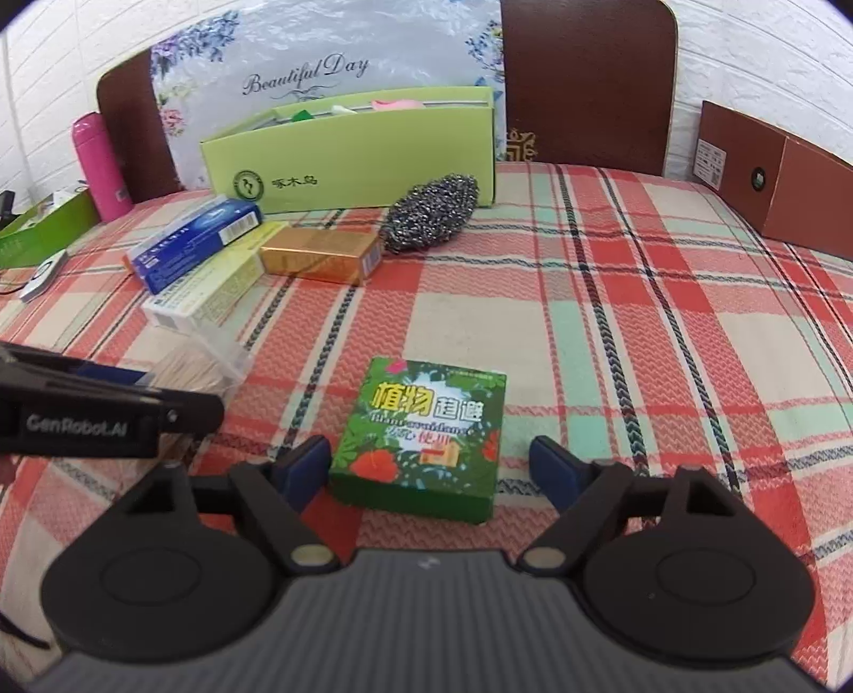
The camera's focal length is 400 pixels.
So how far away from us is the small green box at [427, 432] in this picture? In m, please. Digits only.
0.146
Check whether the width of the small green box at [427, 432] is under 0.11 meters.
Yes.
